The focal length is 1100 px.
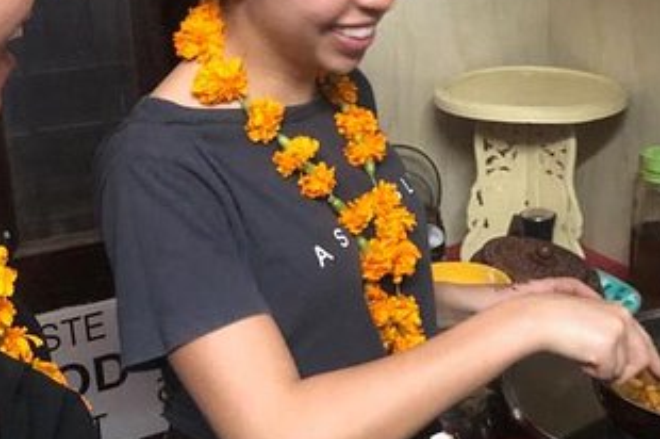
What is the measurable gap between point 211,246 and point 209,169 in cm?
8

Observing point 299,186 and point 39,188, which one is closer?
point 299,186

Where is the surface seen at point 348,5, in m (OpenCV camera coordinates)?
(0.02, -0.19, 0.99)

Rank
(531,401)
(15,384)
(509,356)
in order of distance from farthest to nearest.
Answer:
(531,401)
(509,356)
(15,384)

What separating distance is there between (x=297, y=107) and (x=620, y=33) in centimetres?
80

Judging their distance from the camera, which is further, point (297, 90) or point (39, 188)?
point (39, 188)

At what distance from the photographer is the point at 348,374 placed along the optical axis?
0.89 meters

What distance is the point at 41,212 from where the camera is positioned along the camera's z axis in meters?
1.60

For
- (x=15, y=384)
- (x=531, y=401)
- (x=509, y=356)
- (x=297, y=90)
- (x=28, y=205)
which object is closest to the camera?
(x=15, y=384)

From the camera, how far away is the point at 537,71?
177cm

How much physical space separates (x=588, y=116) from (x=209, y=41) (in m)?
0.72

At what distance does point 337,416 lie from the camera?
34.3 inches

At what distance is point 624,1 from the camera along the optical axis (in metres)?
1.67

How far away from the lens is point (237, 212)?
98cm

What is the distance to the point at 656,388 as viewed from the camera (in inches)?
41.8

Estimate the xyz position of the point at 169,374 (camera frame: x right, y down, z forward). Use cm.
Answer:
(-15, 15, 108)

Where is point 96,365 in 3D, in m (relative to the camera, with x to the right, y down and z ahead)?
(-0.34, 0.21, 1.64)

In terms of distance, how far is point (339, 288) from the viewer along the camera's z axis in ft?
3.37

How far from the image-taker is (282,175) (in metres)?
1.03

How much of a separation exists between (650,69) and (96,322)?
35.9 inches

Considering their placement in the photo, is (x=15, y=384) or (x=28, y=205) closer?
(x=15, y=384)

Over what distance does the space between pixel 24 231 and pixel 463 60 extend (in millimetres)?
736

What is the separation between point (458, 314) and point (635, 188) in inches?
22.1
